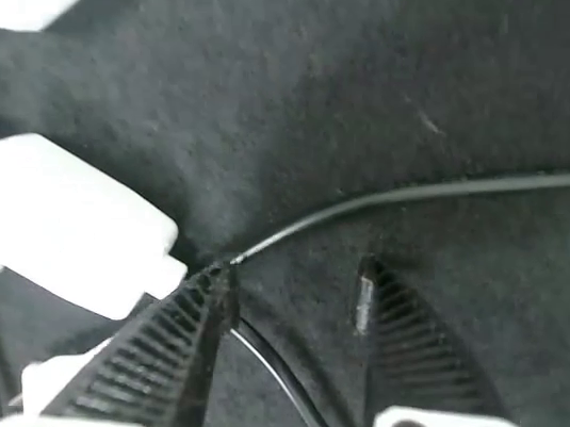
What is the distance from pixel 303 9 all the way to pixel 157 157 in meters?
0.053

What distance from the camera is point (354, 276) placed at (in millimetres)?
130

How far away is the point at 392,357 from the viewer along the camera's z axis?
94 mm

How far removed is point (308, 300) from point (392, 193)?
0.124 ft

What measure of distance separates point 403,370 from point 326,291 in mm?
43

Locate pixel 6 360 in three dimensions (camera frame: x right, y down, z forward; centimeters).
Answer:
(-9.2, 4.8, 15.8)

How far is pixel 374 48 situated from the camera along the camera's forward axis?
0.365 ft

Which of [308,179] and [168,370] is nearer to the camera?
[168,370]

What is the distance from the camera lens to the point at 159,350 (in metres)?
0.096

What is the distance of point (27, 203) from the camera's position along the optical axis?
121mm

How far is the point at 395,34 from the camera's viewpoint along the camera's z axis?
0.360ft

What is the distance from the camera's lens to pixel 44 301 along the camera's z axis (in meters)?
0.149

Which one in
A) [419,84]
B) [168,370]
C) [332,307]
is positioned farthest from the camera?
[332,307]

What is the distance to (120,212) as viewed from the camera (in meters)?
0.120

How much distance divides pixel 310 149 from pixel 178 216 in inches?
1.62

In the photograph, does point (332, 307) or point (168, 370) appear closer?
point (168, 370)

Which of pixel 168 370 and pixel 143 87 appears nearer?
pixel 168 370

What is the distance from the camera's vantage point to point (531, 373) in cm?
13.0

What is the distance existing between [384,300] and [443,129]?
4.2 cm

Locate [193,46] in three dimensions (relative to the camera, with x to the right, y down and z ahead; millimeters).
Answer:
(-22, -41, 118)

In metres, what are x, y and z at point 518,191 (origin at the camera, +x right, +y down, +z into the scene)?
(0.055, -0.005, 0.116)

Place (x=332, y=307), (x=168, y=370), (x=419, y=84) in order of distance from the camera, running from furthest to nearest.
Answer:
(x=332, y=307) > (x=419, y=84) > (x=168, y=370)
